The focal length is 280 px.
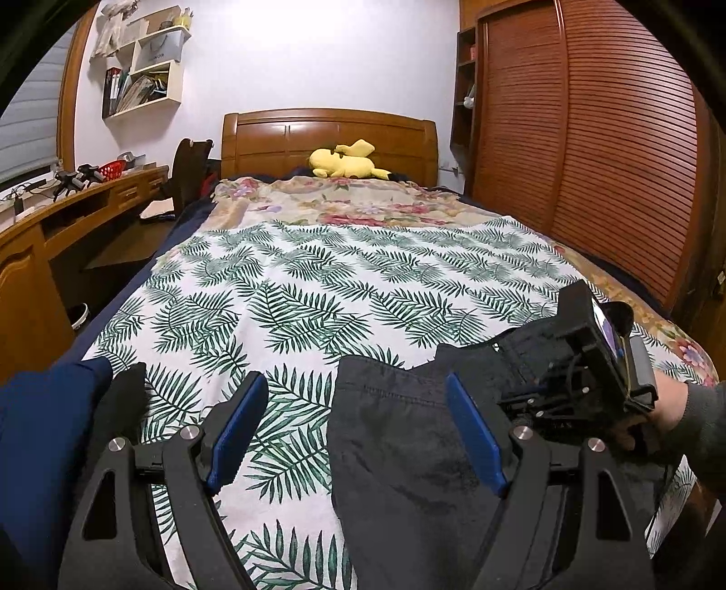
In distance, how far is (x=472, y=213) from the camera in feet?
3.304

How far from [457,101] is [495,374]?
190.3cm

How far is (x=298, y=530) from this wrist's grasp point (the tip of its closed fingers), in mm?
143

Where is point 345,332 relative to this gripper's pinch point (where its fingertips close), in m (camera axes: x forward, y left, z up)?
(0.250, 0.014, -0.001)

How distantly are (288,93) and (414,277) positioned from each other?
148.7 centimetres

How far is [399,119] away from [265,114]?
808 mm

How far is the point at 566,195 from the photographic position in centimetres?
82.2

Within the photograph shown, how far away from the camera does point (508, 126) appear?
3.410 ft

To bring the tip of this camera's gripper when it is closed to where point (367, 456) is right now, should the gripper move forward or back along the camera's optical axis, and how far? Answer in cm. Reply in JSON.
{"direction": "forward", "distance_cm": 6.7}

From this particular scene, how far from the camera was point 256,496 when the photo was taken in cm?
17.9

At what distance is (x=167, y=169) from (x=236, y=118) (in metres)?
0.522

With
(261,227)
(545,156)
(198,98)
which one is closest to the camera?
(261,227)

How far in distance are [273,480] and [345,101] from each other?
1.807 meters

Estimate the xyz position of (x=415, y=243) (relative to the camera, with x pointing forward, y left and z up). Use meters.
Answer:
(0.724, -0.158, 0.168)

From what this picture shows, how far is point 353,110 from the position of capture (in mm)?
1377

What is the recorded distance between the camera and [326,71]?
1.237 metres

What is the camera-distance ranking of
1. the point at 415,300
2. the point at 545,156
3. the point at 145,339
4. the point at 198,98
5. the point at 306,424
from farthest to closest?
1. the point at 198,98
2. the point at 545,156
3. the point at 415,300
4. the point at 145,339
5. the point at 306,424

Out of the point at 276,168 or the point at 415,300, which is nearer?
the point at 415,300

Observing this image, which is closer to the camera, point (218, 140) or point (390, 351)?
point (390, 351)

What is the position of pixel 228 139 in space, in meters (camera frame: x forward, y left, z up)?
(1.280, 0.725, 0.955)

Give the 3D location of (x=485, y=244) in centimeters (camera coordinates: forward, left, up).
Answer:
(76.3, -38.8, 18.3)

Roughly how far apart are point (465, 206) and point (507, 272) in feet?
2.177

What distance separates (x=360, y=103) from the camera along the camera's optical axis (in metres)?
1.387

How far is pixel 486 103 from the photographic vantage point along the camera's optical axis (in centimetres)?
113.4

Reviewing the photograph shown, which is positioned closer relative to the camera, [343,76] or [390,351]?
[390,351]

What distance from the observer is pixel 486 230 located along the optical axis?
2.781 ft

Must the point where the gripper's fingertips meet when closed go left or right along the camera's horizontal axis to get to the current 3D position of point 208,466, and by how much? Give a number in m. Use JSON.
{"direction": "left", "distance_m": 0.042}
